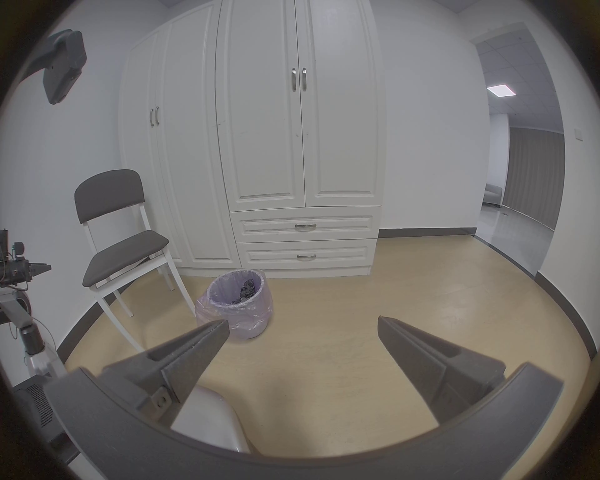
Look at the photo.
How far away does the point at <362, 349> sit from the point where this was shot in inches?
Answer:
21.7 inches
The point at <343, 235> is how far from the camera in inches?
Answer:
33.5 inches
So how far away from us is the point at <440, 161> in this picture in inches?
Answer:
43.7 inches
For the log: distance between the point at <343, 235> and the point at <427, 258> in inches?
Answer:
32.9 inches
